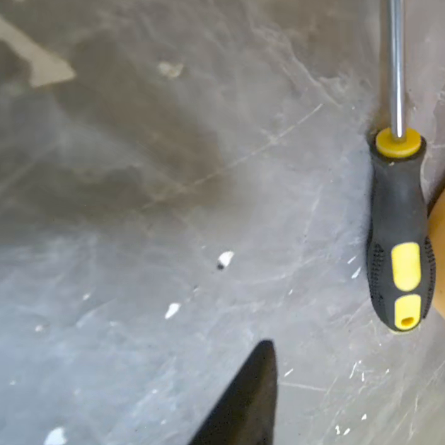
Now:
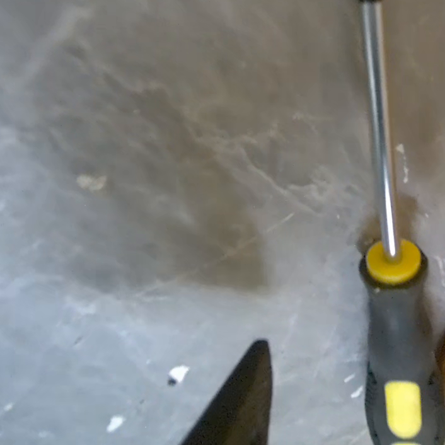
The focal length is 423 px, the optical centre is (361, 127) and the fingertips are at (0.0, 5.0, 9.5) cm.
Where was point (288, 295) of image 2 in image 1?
[313, 182]
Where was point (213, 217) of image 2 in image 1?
[262, 107]
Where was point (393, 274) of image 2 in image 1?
[402, 149]
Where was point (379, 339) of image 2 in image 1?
[388, 209]
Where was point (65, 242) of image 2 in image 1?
[145, 129]
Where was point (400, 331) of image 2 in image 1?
[408, 197]
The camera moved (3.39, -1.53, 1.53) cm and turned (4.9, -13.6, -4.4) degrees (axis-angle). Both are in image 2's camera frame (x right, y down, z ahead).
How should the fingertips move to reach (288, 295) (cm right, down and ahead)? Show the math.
Same point in image 1: (313, 182)
Lens distortion: small
With the camera's turn undone = (313, 182) rotated by (-4.9, 13.6, 4.4) degrees = (408, 219)
Shift in x = 408 − 288 = 120 px
Pixels from centre = 408 − 361 = 47 px
Depth = (focal length × move right − pixels from centre × move ahead) / shift = (423 × 3.39 − 47 × 1.53) / 120 = (1433.97 − 71.91) / 120 = 1362.06 / 120 = 11.4 cm
Right of the camera ≈ -2.0 cm
Down from the camera ≈ 4.2 cm
From the fingertips = (right, down, depth) − fingertips = (-2.0, 4.2, 11.4) − (0.0, 5.0, 9.5) = (-2.0, -0.8, 1.9) cm
Between the fingers? no
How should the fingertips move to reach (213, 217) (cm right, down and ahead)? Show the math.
Same point in image 1: (262, 107)
Lens distortion: small
With the camera's turn undone = (262, 107) rotated by (-4.9, 13.6, 4.4) degrees = (365, 140)
Shift in x = 365 − 213 = 152 px
Pixels from centre = 365 − 361 = 4 px
Depth = (focal length × move right − pixels from centre × move ahead) / shift = (423 × 3.39 − 4 × 1.53) / 152 = (1433.97 − 6.12) / 152 = 1427.85 / 152 = 9.4 cm
Right of the camera = (x − centre x) × depth / focal length = (213 − 361) × 9.4 / 423 = -3.3 cm
Down from the camera = (y − centre y) × depth / focal length = (217 − 127) × 9.4 / 423 = 2.0 cm
From the fingertips = (right, down, depth) − fingertips = (-3.3, 2.0, 9.4) − (0.0, 5.0, 9.5) = (-3.3, -3.0, -0.1) cm
Between the fingers? no
